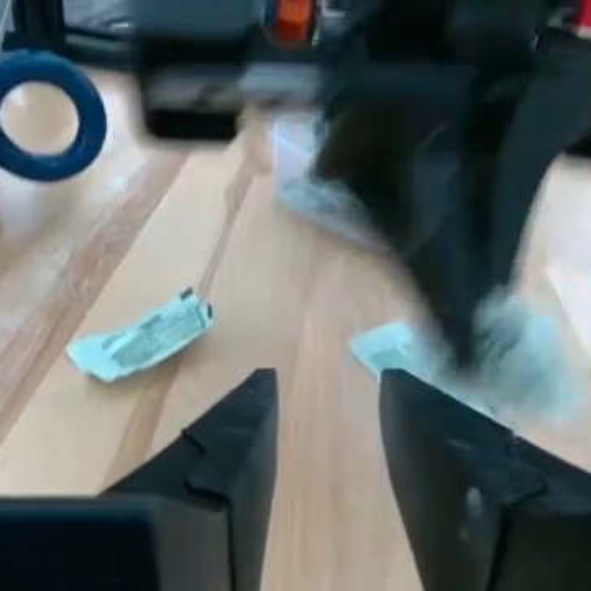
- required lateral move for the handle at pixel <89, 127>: left
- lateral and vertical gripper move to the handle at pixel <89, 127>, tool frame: left: 4.2in and up: 1.7in
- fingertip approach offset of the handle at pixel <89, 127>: 7.6in
